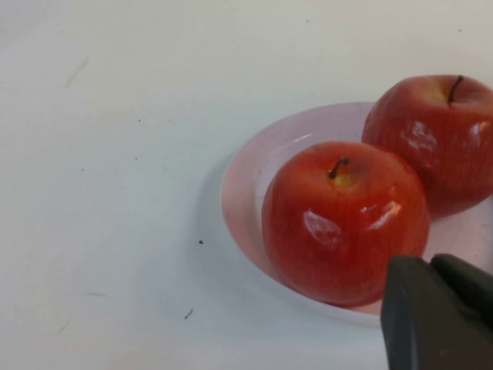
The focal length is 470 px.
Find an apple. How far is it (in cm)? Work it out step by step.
Location: (344, 207)
Endpoints: (262, 224), (429, 224)
Size in pixels = 429 - 262 = 167 px
True size ≈ 7.7 cm
Depth = focal length · true size / size in pixels = 470 · 7.7 / 167 = 21.7 cm
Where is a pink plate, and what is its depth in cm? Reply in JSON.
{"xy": [463, 235], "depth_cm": 27.4}
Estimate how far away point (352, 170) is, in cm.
21.7
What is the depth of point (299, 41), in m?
0.482
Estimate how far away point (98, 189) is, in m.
0.335
